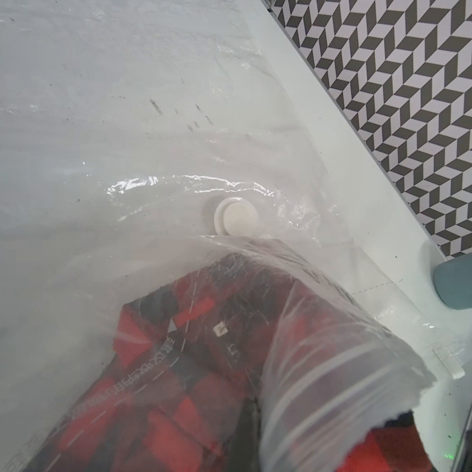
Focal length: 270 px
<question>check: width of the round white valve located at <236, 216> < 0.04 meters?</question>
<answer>no</answer>
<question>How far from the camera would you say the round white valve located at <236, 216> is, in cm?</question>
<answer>30.6</answer>
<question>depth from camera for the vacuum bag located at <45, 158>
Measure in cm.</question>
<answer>24.8</answer>
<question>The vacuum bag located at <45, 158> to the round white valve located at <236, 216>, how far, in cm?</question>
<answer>19.2</answer>
